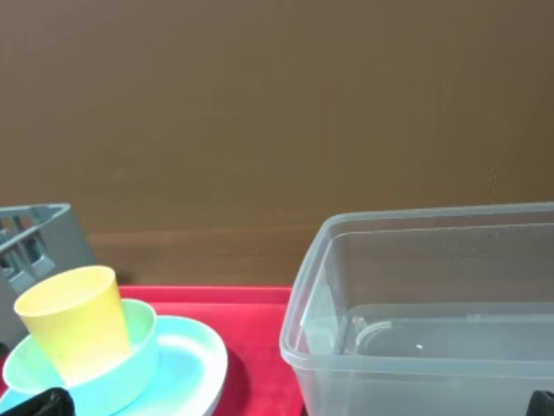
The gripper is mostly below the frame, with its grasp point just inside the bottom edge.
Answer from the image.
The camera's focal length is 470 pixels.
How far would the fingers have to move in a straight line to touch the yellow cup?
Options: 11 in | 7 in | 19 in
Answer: 11 in
